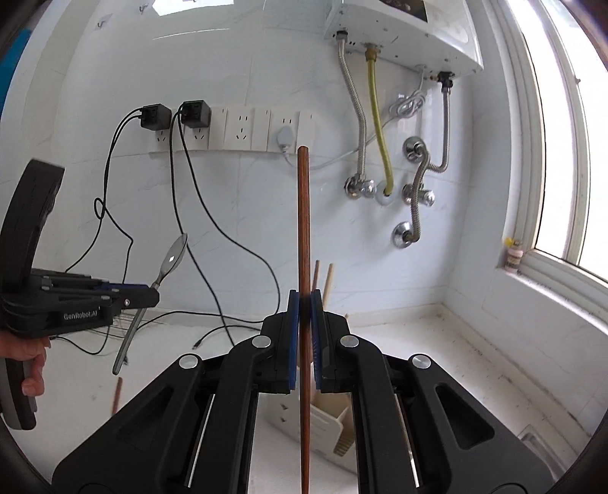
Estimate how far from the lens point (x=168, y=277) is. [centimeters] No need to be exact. about 47 centimeters
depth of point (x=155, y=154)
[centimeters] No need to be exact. about 39 centimeters
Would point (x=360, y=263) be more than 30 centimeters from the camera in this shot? yep
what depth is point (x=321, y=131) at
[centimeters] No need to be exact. about 43 centimeters
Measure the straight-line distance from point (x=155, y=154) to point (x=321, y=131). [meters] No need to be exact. about 0.35 meters
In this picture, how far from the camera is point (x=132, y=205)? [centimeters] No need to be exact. about 41 centimeters
